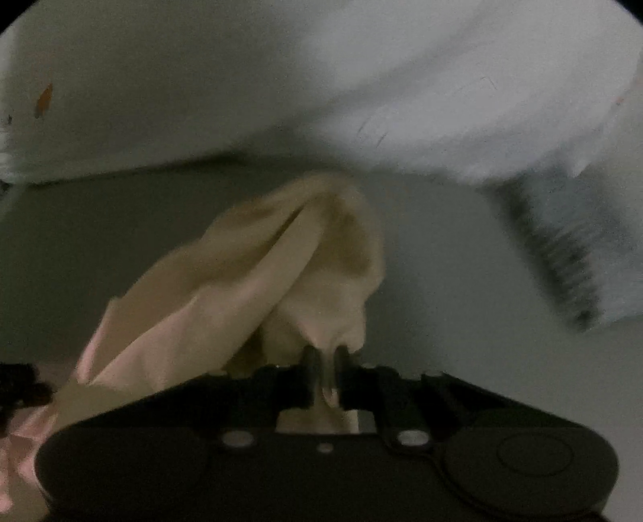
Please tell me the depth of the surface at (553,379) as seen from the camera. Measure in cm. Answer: Roughly 23.8 centimetres from the viewpoint.
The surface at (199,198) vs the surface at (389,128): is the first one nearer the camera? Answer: No.
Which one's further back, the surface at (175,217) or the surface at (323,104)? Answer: The surface at (175,217), it's more distant.
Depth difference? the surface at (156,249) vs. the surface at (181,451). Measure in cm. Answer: About 25.2 centimetres further away.
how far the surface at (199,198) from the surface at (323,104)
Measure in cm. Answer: Roughly 19.5 centimetres in a straight line.
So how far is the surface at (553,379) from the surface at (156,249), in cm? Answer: Somewhere around 45.9 centimetres.
